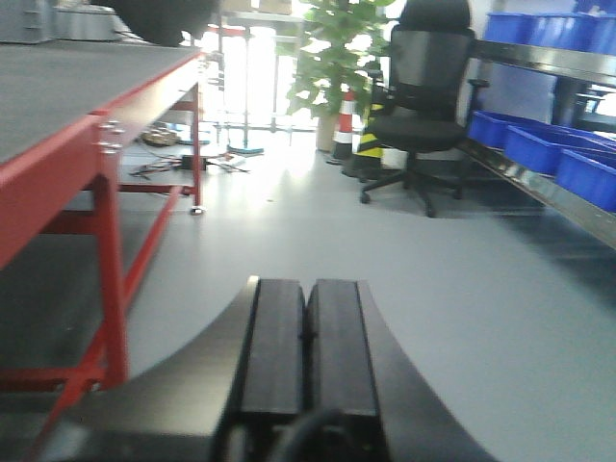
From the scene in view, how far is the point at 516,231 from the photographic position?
2.39 m

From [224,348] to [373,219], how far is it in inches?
93.27

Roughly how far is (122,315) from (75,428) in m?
1.15

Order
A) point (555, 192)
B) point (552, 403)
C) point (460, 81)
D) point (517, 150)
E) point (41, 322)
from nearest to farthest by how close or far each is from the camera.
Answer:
1. point (552, 403)
2. point (41, 322)
3. point (555, 192)
4. point (517, 150)
5. point (460, 81)

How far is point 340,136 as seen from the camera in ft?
10.73

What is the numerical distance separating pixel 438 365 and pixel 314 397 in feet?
4.87

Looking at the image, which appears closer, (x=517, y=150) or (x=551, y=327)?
(x=551, y=327)

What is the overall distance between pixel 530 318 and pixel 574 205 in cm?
49.4

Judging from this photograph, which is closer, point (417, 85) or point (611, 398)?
point (611, 398)

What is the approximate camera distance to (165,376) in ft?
0.27

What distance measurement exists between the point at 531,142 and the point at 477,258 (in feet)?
1.96

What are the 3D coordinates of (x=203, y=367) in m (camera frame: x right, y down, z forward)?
(-0.017, 0.028, 0.085)

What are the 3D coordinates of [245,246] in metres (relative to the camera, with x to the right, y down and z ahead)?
(-0.226, 0.170, 2.073)

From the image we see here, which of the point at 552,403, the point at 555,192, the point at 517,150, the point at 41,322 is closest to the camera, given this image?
the point at 552,403

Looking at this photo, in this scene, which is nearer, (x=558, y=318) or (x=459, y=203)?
(x=558, y=318)

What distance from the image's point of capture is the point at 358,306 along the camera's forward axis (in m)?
0.11

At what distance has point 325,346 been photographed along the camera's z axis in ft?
0.32

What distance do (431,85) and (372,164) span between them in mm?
590

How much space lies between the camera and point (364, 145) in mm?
3023

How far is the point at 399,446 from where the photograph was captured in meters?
0.07

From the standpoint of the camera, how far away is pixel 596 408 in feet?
4.30

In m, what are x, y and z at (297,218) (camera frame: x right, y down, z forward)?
(0.001, 0.050, 2.400)

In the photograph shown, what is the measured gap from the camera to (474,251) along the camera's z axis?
84.87 inches
